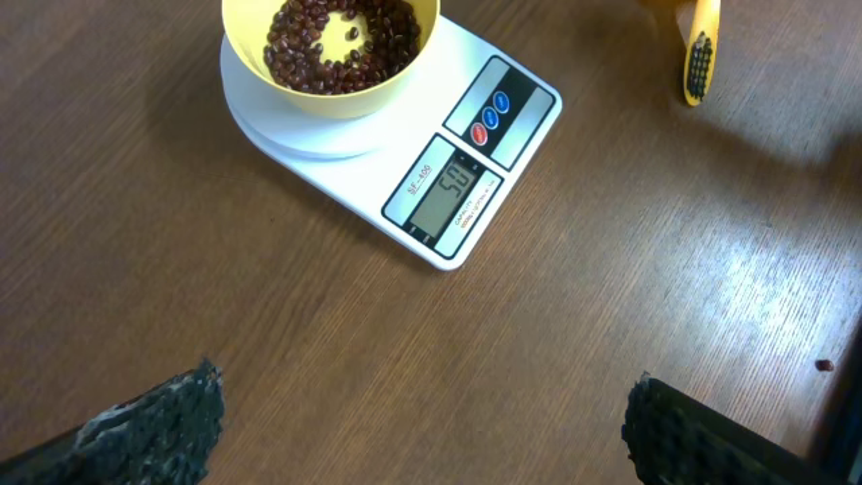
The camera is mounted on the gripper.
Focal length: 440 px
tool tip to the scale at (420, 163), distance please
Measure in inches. 8.3
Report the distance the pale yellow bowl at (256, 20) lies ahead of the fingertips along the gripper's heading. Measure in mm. 222
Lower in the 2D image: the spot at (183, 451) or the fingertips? the spot at (183, 451)
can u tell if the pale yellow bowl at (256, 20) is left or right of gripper left
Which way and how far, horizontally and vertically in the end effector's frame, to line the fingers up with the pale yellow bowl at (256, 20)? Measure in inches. 4.2 to the left, then 3.1 up
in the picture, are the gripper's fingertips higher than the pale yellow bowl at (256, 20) no
